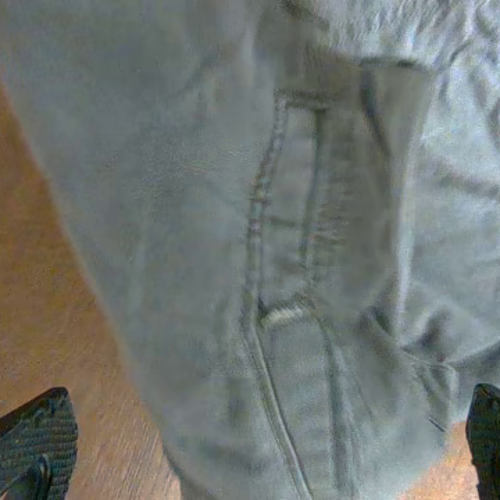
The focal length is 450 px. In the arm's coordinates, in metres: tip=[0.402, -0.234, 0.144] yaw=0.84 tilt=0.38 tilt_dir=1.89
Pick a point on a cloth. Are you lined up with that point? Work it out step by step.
Cloth: at (361, 245)
Going straight down, the gripper lands at: (219, 278)
Error right in the image ~ 0.073 m
Error up in the image ~ 0.018 m
Image right, in the arm's axes = (cos(yaw), sin(yaw)) = (cos(0.84), sin(0.84)) = (0.667, 0.745)
Image up, in the arm's axes = (-sin(yaw), cos(yaw)) = (-0.745, 0.667)
Move = error right * image right + error up * image up = 0.073 * (0.667, 0.745) + 0.018 * (-0.745, 0.667) = (0.035, 0.066) m
New position = tip + move = (0.402, -0.234) + (0.035, 0.066) = (0.437, -0.168) m
Distance to move = sqrt(0.035**2 + 0.066**2) = 0.075 m
Lined up (within 0.02 m)? 0.075 >= 0.02, so no
